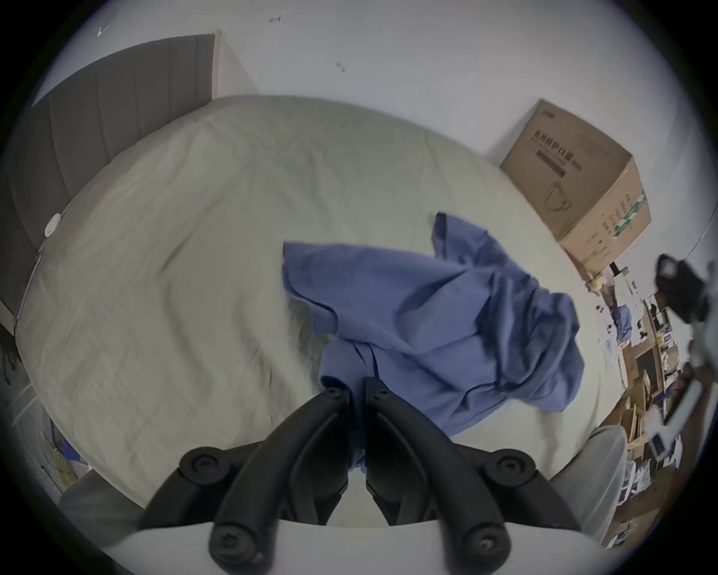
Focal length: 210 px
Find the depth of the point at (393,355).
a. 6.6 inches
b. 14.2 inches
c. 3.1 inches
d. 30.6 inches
a
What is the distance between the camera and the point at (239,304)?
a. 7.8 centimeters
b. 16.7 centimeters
b
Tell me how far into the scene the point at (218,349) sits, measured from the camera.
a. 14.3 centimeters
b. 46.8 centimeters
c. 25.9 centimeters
a
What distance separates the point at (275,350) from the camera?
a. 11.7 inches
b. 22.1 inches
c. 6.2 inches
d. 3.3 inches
c
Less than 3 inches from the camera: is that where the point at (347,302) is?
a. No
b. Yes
a
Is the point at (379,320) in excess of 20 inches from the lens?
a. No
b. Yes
a
